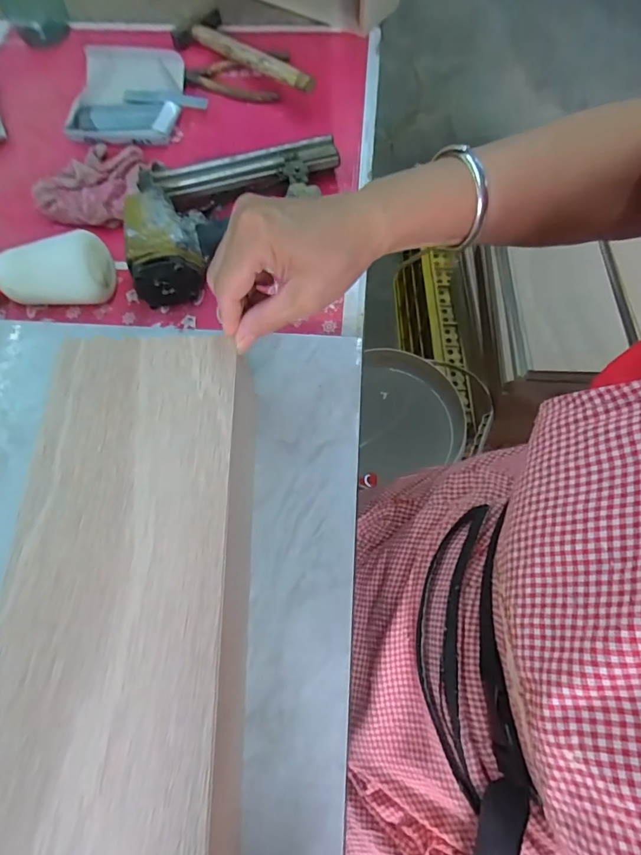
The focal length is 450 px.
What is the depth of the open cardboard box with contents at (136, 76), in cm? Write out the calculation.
Opposite edges: (71, 106), (207, 106)
Actual size ~ 16.6 cm
Apparent size = 207 - 71 = 136 px
Distance = focal length * actual size / apparent size = 450 * 16.6 / 136 = 54.9 cm
